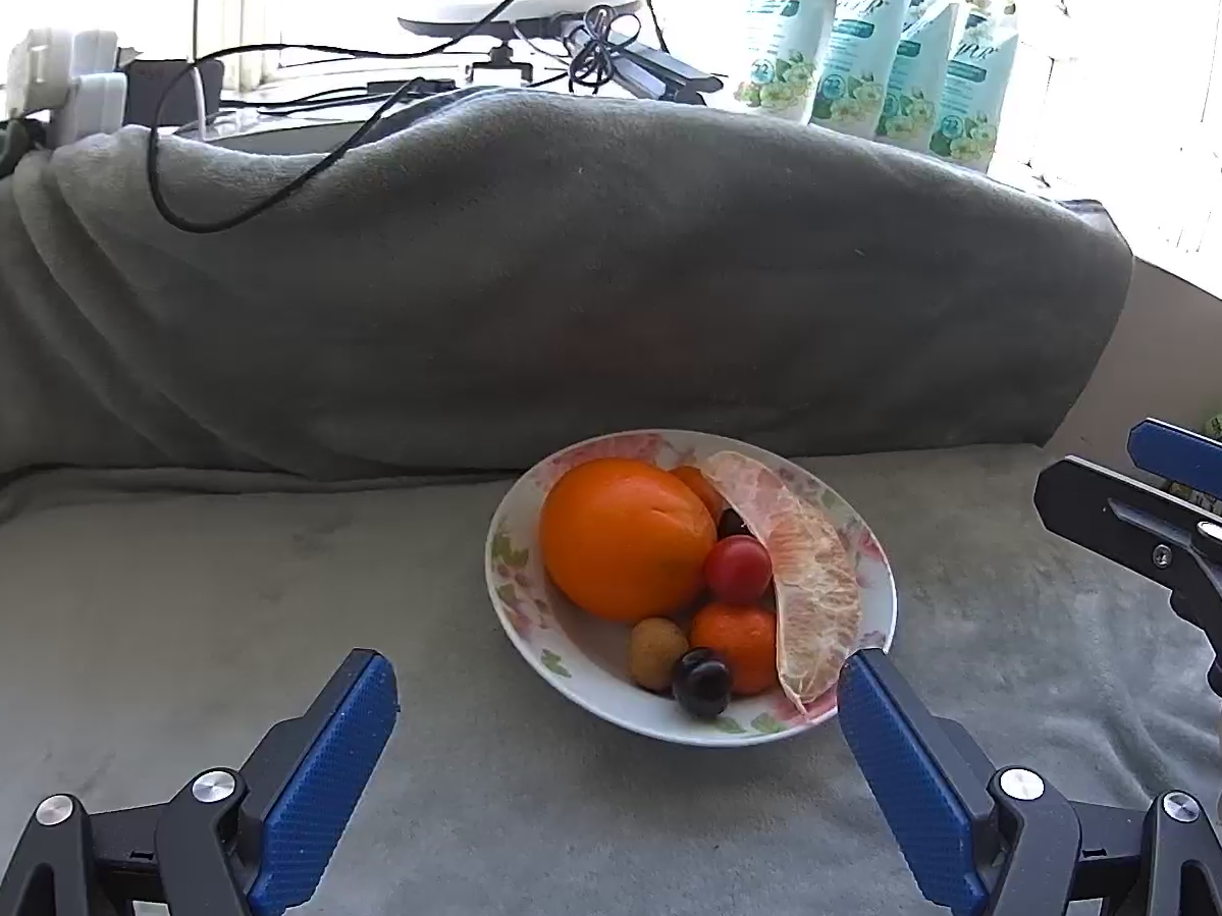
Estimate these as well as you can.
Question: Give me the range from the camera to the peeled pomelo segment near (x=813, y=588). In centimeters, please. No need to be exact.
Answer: 23 centimeters from the camera.

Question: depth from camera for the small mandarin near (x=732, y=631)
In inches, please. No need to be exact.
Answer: I'd estimate 9 inches.

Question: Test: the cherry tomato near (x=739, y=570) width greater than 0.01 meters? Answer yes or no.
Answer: yes

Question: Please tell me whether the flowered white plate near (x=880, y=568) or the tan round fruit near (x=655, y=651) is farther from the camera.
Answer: The flowered white plate.

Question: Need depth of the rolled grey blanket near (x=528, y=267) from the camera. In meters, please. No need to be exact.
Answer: 0.25 meters or so.

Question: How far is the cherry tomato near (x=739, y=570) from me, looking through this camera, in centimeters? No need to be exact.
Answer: That's 22 centimeters.

